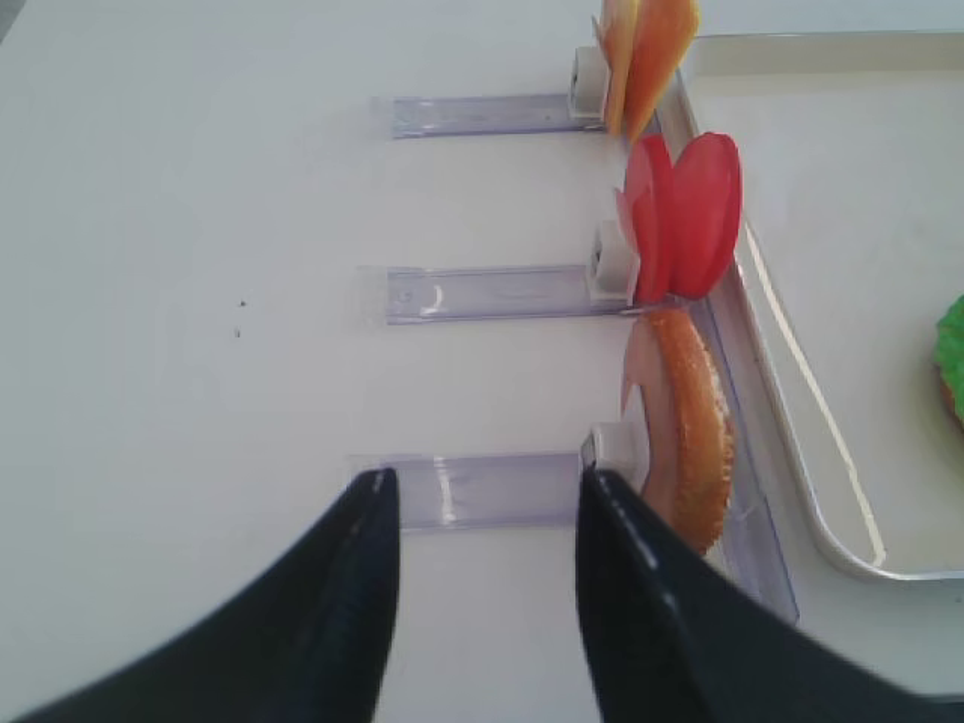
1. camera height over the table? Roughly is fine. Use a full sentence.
The lens's height over the table is 31 cm.
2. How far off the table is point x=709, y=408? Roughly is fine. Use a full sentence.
Measured up from the table, point x=709, y=408 is at 10 cm.
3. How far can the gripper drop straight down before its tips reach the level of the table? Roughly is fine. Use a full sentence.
The tool tip's height over the table is 20 cm.
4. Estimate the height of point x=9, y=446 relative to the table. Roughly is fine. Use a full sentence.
Measured up from the table, point x=9, y=446 is at 0 cm.
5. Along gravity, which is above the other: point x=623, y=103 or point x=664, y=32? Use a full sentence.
Of point x=623, y=103 and point x=664, y=32, point x=664, y=32 is higher.
